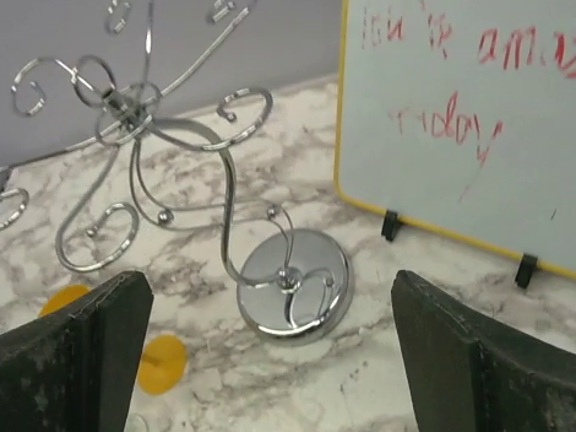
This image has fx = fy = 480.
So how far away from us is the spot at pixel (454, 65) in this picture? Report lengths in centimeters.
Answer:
Around 45.5 cm.
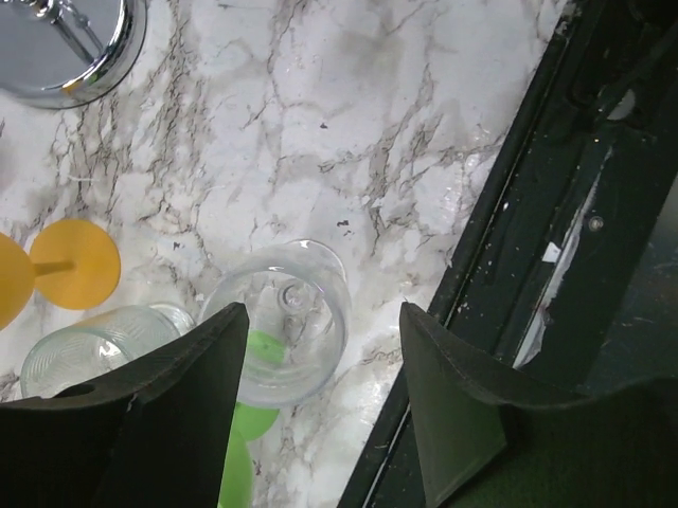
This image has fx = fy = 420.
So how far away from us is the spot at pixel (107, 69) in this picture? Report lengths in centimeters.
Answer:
Around 31.4 cm.
